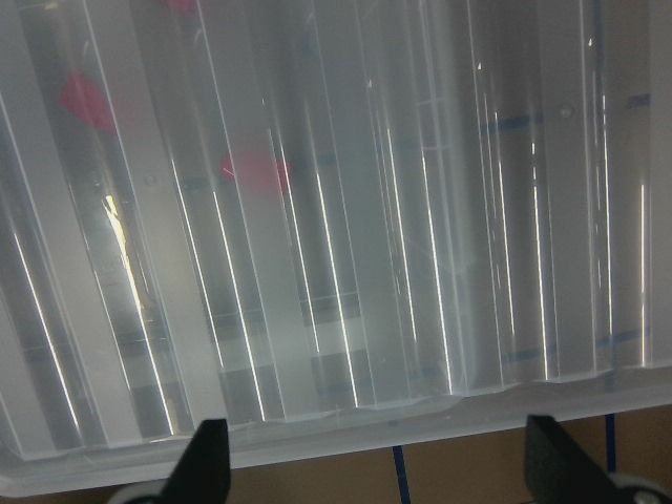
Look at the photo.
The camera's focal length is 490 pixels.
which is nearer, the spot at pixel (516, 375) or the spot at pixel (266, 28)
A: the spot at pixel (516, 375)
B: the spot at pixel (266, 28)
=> B: the spot at pixel (266, 28)
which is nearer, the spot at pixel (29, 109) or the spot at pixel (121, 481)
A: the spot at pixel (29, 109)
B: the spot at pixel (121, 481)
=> A: the spot at pixel (29, 109)
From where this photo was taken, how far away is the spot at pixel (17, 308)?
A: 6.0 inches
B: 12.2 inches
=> B: 12.2 inches
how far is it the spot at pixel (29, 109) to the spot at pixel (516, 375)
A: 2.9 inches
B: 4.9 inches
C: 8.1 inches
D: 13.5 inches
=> D: 13.5 inches
